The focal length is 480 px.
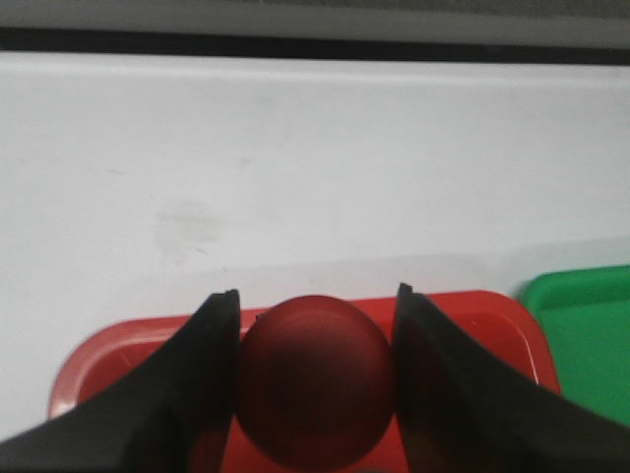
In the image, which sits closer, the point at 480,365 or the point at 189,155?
the point at 480,365

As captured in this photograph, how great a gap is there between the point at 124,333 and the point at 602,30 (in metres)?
0.381

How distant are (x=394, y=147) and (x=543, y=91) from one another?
0.138 meters

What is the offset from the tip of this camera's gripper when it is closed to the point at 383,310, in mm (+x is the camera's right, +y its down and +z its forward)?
(36, 17, 141)

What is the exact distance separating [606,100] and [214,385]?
410 mm

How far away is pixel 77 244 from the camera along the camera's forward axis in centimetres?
27.1

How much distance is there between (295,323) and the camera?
10.8 centimetres

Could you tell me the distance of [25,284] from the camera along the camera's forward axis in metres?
0.259

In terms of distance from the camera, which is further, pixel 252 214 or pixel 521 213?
pixel 521 213

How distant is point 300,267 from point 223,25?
0.168 meters

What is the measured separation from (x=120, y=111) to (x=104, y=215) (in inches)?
2.72

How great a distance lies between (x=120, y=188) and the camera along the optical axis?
28.7 cm

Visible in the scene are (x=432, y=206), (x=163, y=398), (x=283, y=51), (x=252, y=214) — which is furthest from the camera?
(x=283, y=51)

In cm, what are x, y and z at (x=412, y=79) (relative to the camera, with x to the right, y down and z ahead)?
(7.1, -10.1, 35.7)

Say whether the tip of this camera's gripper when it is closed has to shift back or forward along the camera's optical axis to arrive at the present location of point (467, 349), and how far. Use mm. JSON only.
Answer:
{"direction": "back", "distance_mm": 31}

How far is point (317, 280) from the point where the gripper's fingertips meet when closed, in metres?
0.173

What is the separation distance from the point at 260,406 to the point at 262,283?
0.596 feet

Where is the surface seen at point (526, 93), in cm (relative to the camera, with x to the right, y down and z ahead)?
(16.1, -9.4, 37.3)

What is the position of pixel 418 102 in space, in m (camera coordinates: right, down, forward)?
(0.074, -0.082, 0.351)

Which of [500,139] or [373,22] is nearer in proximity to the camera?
[373,22]

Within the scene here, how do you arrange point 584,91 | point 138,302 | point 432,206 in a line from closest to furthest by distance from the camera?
point 138,302
point 432,206
point 584,91

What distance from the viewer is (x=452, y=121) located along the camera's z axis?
35.1 cm

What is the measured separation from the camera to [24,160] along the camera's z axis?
0.928 feet

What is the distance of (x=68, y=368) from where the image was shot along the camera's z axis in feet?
0.729

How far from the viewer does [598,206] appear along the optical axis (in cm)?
35.4

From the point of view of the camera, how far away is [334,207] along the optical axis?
309 millimetres

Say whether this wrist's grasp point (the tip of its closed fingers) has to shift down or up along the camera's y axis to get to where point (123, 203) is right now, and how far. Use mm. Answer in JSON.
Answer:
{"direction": "up", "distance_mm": 41}
